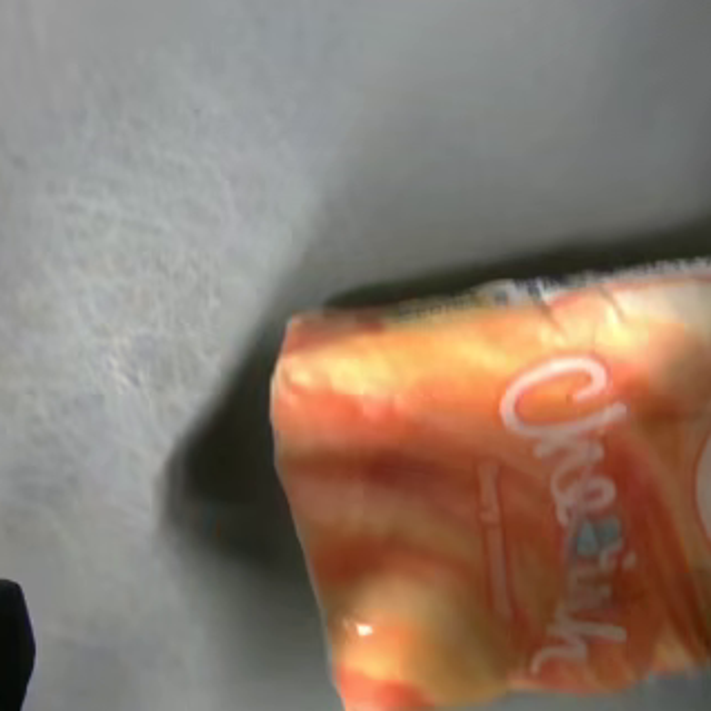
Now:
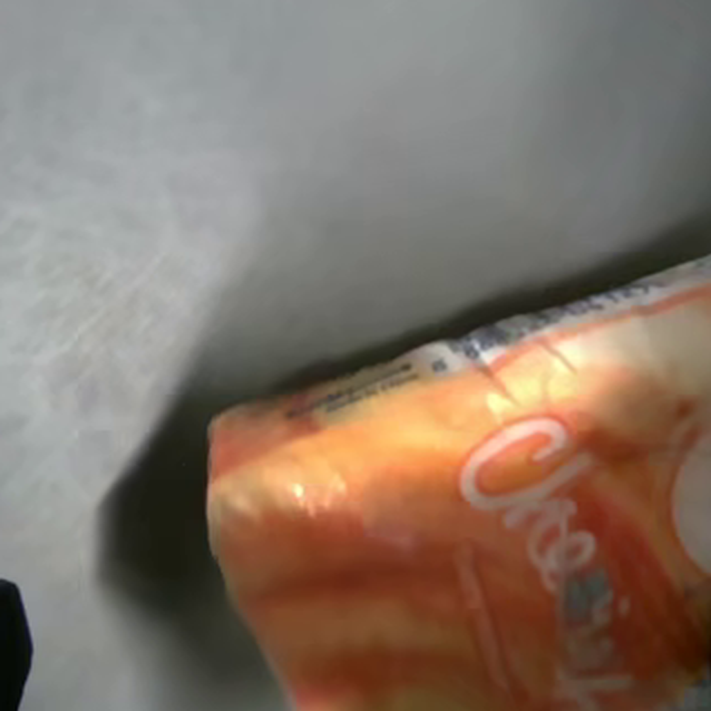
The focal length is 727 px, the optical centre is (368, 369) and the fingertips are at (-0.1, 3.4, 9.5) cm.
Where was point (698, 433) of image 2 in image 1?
out of view
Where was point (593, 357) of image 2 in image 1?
[646, 311]
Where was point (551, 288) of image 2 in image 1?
[606, 247]
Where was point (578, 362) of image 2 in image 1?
[630, 313]
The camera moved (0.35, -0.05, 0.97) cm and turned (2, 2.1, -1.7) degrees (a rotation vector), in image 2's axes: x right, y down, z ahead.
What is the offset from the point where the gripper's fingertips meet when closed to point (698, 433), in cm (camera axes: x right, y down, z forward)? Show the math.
Same point in image 1: out of view, so can't triangulate
Depth by eye ≈ 8.5 cm
Right of the camera = (x - centre x) × depth / focal length = (698 - 368) × 8.5 / 727 = 3.9 cm
Down from the camera = (y - centre y) × depth / focal length = (433 - 369) × 8.5 / 727 = 0.7 cm
Offset = (right, down, depth) - fingertips = (3.9, 0.7, 8.5) - (-0.1, 3.4, 9.5) = (4.0, -2.7, -1.0) cm
Is that point where the fingertips would close? no
